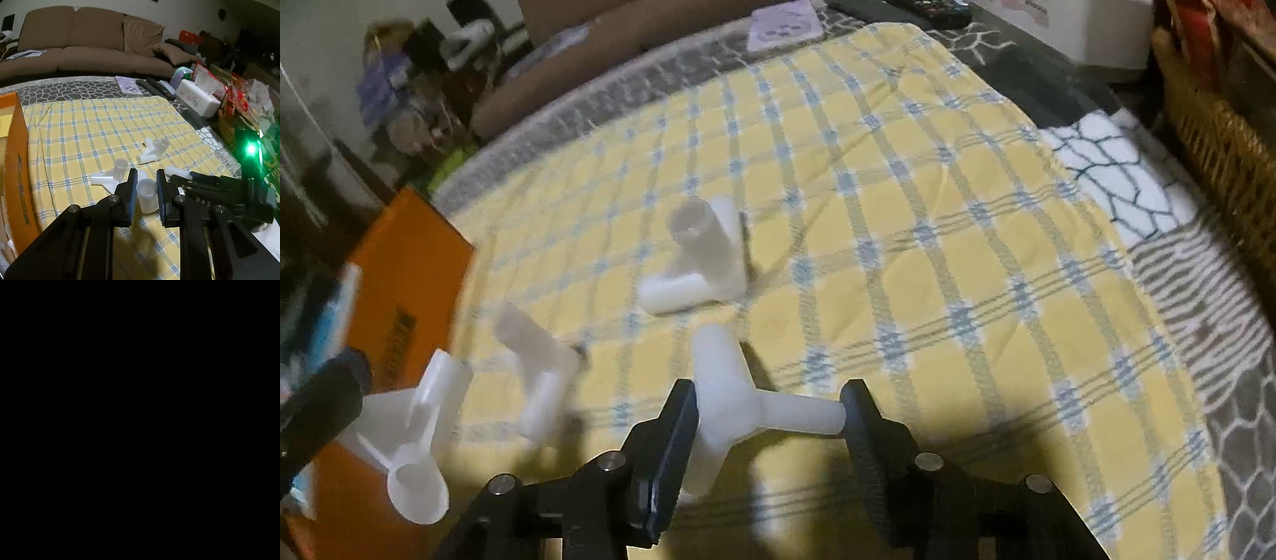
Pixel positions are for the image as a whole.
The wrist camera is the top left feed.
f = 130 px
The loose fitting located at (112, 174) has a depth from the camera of 0.19 m.
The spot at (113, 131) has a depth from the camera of 0.28 m.
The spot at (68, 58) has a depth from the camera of 0.70 m.
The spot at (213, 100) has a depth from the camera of 0.41 m.
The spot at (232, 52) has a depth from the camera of 1.84 m.
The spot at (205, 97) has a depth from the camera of 0.41 m.
